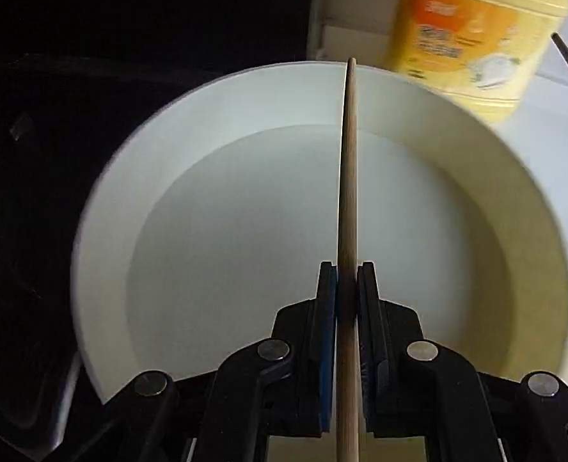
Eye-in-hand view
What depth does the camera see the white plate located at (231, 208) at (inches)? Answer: 10.7
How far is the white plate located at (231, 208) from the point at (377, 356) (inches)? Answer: 8.0
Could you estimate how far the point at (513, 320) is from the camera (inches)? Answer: 9.0
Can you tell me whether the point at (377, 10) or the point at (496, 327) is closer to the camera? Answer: point at (496, 327)
